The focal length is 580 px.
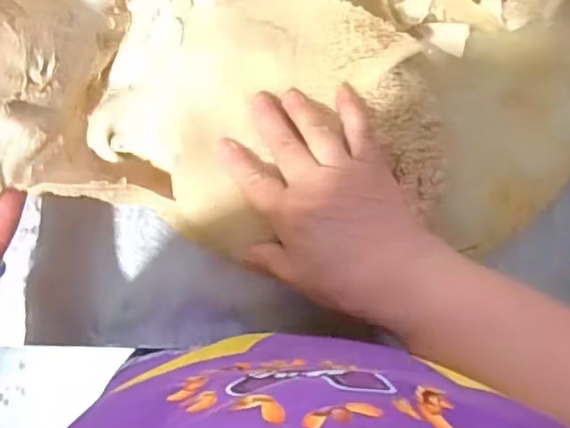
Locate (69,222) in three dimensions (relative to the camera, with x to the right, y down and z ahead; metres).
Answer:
(-0.183, 0.008, 0.475)

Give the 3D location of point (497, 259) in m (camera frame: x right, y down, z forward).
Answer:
(0.154, 0.030, 0.466)

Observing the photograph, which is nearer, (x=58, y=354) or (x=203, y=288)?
(x=203, y=288)

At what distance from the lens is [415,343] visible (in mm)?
337

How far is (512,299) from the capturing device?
0.33 metres

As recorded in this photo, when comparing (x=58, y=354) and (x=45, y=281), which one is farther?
(x=58, y=354)

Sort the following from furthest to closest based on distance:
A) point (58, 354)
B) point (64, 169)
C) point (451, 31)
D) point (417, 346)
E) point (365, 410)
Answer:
1. point (58, 354)
2. point (451, 31)
3. point (64, 169)
4. point (417, 346)
5. point (365, 410)

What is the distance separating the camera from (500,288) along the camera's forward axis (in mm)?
332

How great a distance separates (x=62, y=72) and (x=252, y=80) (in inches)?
5.35

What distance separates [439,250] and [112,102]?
247 mm

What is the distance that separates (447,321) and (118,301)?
27.0 centimetres

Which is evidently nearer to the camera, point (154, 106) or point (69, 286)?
point (154, 106)

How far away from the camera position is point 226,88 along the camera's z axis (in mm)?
415

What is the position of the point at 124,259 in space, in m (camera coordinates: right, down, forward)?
(-0.136, 0.038, 0.483)

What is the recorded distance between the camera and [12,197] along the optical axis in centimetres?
36.3

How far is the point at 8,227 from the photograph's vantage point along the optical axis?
36.4 cm

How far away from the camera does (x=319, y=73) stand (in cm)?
41.4

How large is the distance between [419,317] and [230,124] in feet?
0.58

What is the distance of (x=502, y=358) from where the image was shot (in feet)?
1.04

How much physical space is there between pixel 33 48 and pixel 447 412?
29.8 centimetres

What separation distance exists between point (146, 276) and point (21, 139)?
0.553ft

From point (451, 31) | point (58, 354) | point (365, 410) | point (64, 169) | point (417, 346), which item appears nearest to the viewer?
point (365, 410)

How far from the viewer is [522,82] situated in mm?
466
